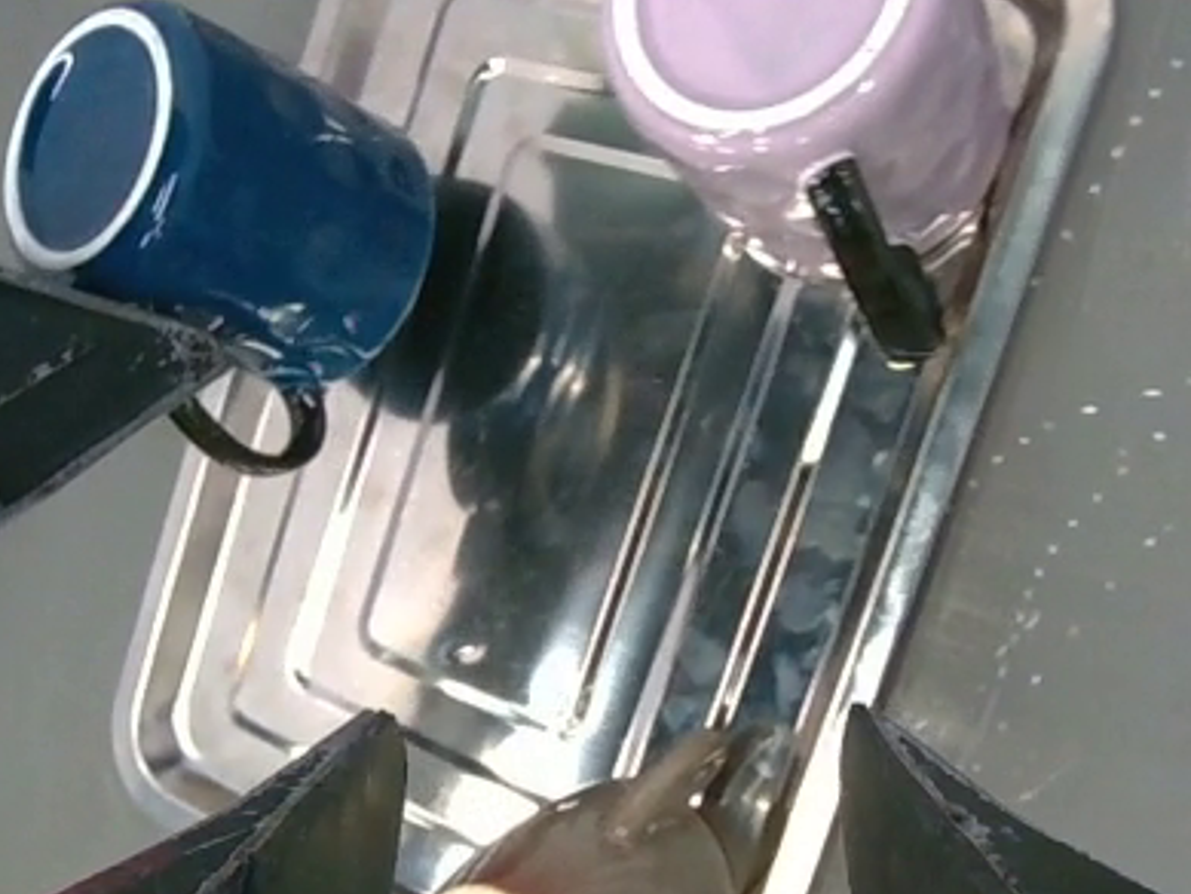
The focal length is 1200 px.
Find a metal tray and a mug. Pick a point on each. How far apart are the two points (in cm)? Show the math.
Metal tray: pixel (623, 512), depth ≈ 36.9 cm
Mug: pixel (185, 176), depth ≈ 29.2 cm
Offset in the image plane ≈ 13.2 cm
Depth offset = 36.9 - 29.2 = 7.7 cm
Total distance = √(offset in the image plane² + depth offset²) = √(13.2² + 7.7²) = 15.3 cm
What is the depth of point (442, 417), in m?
0.40
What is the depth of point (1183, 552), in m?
0.31
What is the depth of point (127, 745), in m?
0.43
